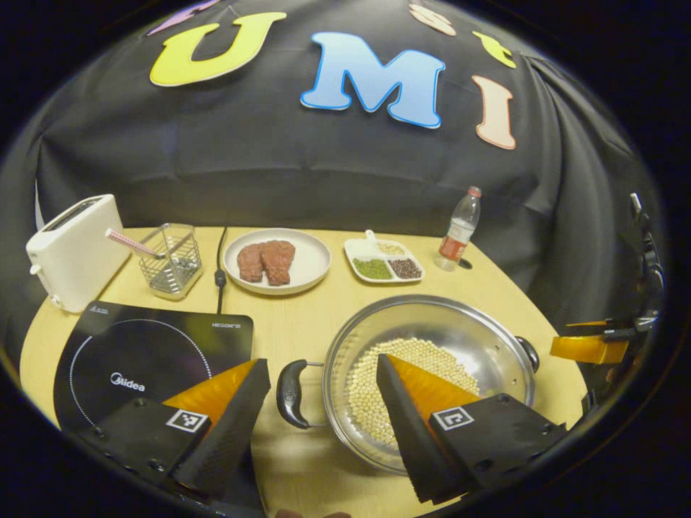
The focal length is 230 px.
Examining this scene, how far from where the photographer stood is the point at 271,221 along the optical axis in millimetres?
585

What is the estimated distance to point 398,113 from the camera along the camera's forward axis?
469 millimetres

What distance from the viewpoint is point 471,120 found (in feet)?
1.652

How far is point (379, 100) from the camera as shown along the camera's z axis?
0.442 metres

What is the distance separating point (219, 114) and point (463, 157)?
2.211ft

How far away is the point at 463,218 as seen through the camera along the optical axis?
49.7cm

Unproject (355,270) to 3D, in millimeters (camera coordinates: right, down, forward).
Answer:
(20, 26, 441)

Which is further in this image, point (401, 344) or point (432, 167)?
point (432, 167)

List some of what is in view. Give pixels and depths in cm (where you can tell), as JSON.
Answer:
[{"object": "water bottle", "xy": [459, 229]}, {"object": "black induction cooktop", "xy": [145, 353], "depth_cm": 16.1}, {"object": "steel pot", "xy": [433, 321], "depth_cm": 30.2}, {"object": "cable", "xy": [220, 273]}, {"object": "wire basket", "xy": [170, 259]}, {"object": "white toaster", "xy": [73, 248]}]

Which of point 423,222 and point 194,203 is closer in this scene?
point 194,203

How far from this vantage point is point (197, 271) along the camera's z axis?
0.358m

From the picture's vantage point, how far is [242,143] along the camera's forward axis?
438mm

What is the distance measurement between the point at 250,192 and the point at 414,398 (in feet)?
1.887

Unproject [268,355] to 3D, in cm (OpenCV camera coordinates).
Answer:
(-9.8, 14.5, 26.7)

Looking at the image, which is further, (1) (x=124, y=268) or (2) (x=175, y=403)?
(1) (x=124, y=268)

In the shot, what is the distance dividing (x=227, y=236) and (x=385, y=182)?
44.0cm

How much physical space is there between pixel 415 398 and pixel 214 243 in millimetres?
531

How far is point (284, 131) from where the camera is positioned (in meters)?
0.447
